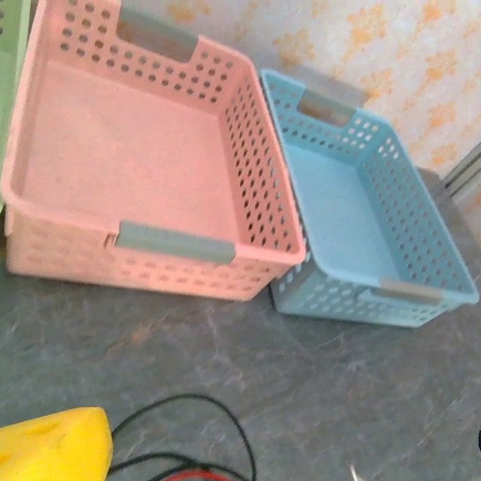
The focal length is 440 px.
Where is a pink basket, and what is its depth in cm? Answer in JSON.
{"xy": [144, 179], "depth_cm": 41.3}
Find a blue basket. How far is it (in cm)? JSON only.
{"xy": [383, 264], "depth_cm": 53.5}
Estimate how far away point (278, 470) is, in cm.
31.9
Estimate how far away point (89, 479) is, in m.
0.09
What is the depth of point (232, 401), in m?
0.33
